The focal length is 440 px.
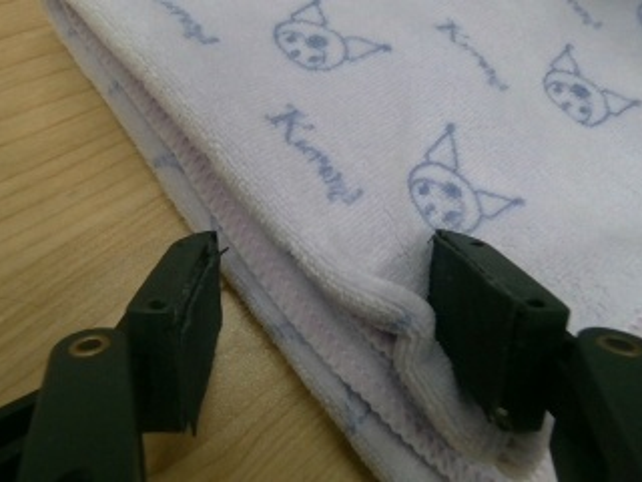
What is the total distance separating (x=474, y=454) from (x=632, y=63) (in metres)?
0.123

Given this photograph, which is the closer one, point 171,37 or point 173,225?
point 171,37

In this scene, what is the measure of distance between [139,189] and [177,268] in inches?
1.95

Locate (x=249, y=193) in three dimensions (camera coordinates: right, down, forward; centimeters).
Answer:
(-1.3, -0.9, 7.9)

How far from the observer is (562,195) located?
4.16 inches

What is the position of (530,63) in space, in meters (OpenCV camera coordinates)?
(0.055, -0.047, 0.121)

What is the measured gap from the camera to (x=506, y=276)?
0.075 metres

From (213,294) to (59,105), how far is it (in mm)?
82

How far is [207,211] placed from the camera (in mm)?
95

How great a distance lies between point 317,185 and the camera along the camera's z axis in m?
0.085

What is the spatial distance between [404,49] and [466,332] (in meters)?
0.068

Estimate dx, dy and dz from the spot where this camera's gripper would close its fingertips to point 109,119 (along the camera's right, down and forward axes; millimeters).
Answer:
(-61, -43, 7)

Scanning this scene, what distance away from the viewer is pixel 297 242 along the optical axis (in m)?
0.079

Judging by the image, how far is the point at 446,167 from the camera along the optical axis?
0.099m

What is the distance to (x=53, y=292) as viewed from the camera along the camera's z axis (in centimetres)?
9.9

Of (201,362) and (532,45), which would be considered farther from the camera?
(532,45)

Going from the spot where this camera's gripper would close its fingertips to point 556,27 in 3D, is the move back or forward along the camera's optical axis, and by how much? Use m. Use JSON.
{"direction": "forward", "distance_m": 0.020}

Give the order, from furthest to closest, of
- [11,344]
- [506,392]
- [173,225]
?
[173,225]
[11,344]
[506,392]

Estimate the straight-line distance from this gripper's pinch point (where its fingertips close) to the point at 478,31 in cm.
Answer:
7.6

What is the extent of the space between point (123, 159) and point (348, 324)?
78 millimetres

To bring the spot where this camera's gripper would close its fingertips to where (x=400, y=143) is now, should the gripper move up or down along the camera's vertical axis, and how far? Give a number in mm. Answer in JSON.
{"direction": "up", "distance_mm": 29}

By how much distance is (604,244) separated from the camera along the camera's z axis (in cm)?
10.4

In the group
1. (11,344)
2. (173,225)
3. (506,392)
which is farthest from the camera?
(173,225)

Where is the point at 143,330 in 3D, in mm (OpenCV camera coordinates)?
(-26, 13, 62)

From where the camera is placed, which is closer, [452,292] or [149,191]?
[452,292]

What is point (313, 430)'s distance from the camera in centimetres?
10.0
